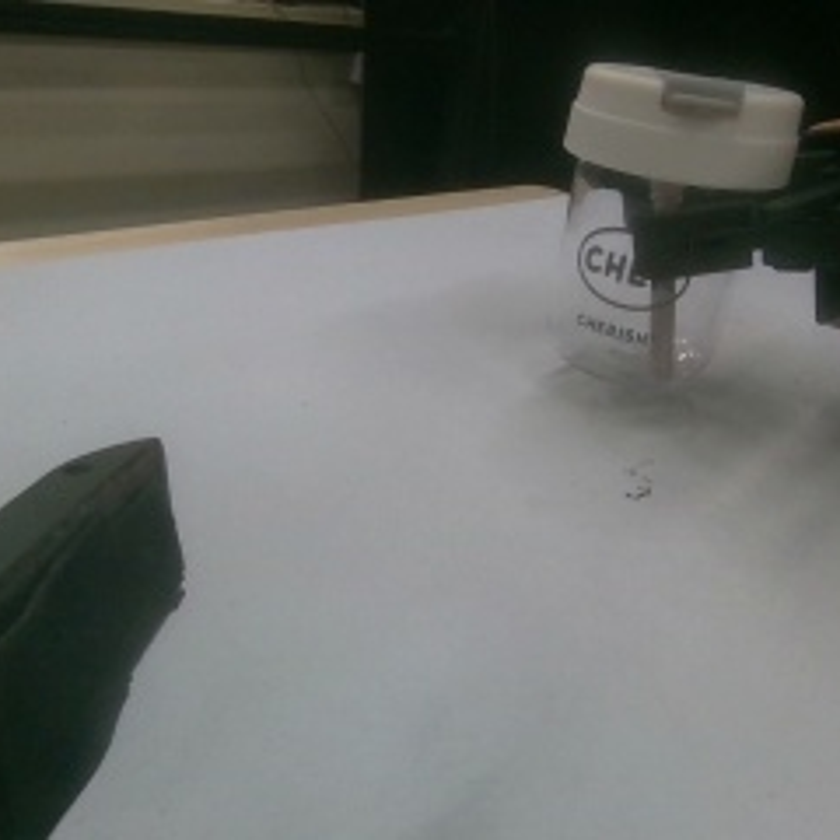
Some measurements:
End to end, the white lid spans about 8 centimetres.
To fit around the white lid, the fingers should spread 3 centimetres.
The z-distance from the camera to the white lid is 25 centimetres.
